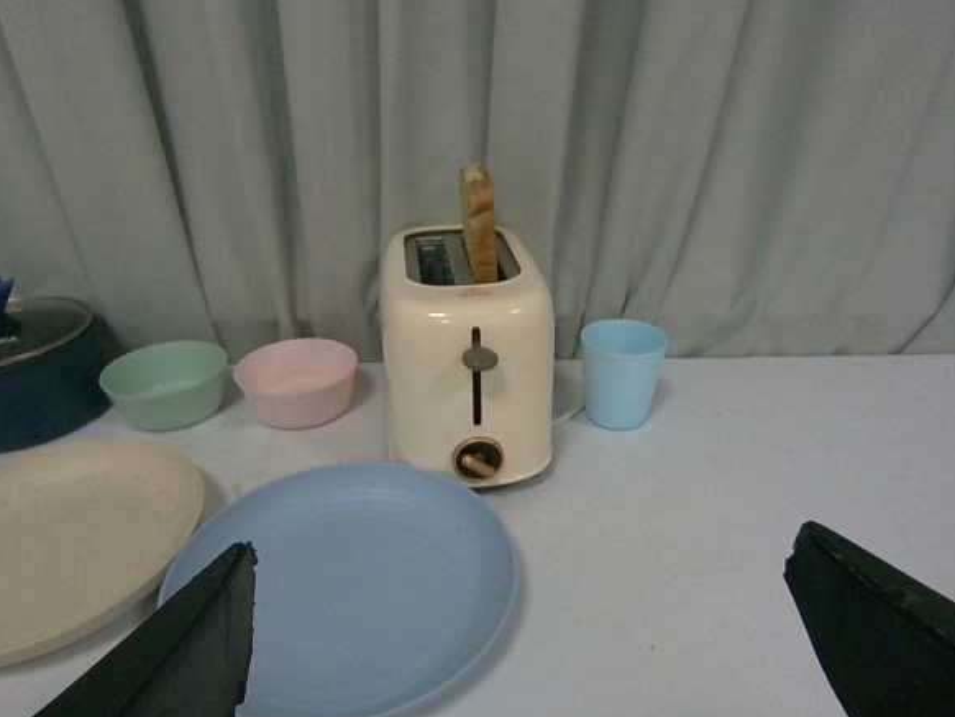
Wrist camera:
The blue plate at pixel [388, 568] lies roughly 37.2 centimetres from the fingertips.
